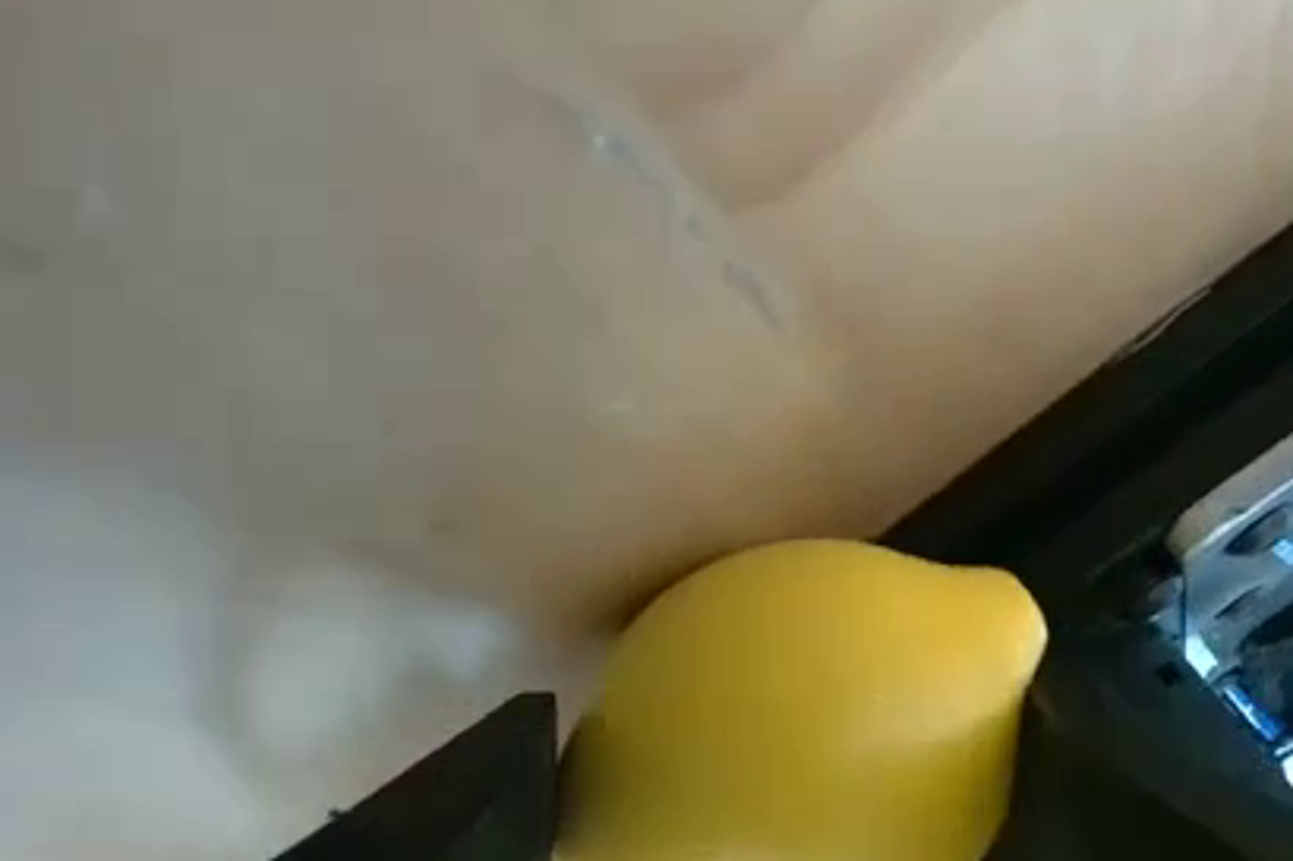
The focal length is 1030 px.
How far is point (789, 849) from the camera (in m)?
0.09
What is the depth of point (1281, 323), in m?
0.12
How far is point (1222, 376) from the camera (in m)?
0.12
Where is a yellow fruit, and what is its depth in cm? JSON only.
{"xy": [789, 755], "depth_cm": 9.1}
